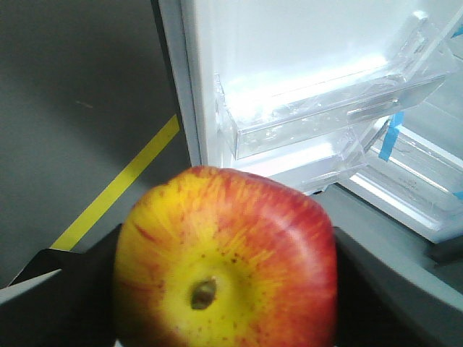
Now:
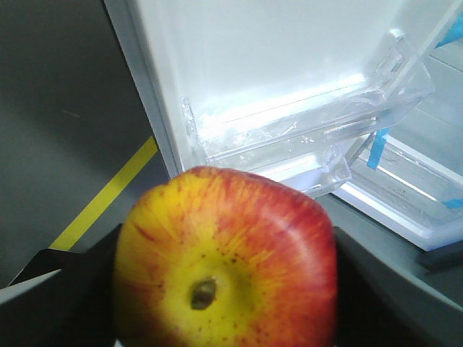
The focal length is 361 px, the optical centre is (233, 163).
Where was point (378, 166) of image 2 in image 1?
[390, 157]
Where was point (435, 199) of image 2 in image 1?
[447, 191]
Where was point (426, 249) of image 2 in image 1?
[435, 242]
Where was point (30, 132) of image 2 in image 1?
[44, 121]
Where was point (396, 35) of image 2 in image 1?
[419, 17]
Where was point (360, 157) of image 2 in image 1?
[372, 148]
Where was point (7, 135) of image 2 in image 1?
[22, 123]
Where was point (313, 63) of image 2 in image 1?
[338, 43]
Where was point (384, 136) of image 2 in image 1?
[397, 127]
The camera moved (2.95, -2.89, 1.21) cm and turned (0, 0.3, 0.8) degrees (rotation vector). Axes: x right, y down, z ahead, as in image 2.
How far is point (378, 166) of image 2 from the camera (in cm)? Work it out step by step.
In image 1: (390, 157)
Lens distortion: small
Without the rotation = (390, 157) rotated by (0, -0.3, -0.8) degrees = (388, 155)
Disparity in y = 155 − 166 = -11 px
Pixels from centre = 155 − 163 = -8 px
Depth = (focal length × move down − pixels from centre × move ahead) / disparity = (361 × (-2.89) − (-8) × 1.21) / (-11) = (-1043.29 − (-9.68)) / (-11) = -1033.61 / (-11) = 94.0 cm
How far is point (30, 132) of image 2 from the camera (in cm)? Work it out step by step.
In image 1: (44, 121)
Lens distortion: small
Without the rotation = (44, 121) rotated by (0, -0.3, -0.8) degrees = (41, 124)
Disparity in x = 41 − 30 = 11 px
Pixels from centre = 41 − 233 = -192 px
Depth = (focal length × move right − pixels from centre × move ahead) / disparity = (361 × 2.95 − (-192) × 1.21) / 11 = (1064.95 − (-232.32)) / 11 = 1297.27 / 11 = 117.9 cm
